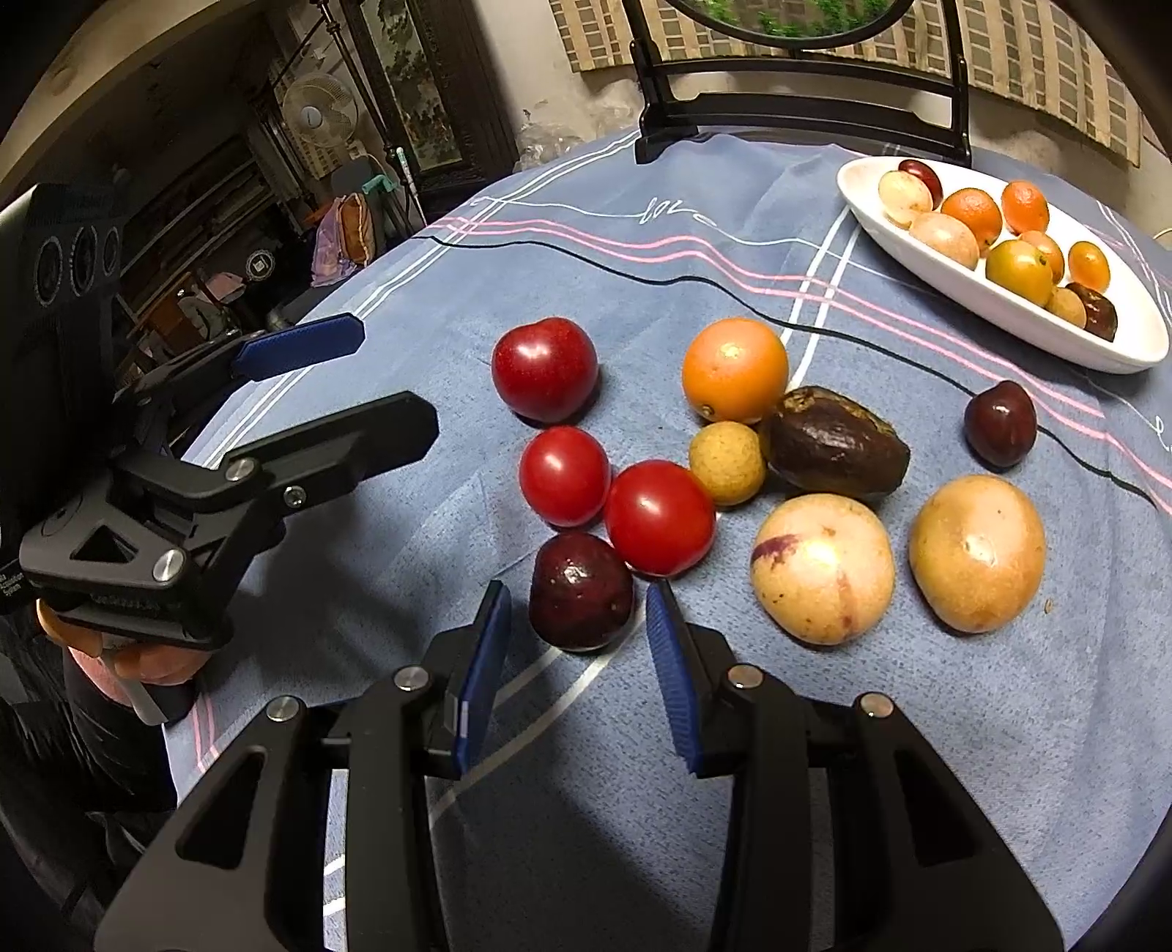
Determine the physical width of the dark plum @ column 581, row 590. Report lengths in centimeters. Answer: 2.8 cm
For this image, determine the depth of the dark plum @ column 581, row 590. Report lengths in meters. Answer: 0.109 m
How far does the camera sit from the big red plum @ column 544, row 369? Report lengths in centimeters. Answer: 16.0 cm
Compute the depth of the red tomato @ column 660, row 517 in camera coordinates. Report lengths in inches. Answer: 4.5 in
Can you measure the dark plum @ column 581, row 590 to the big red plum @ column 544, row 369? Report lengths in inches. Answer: 3.4 in
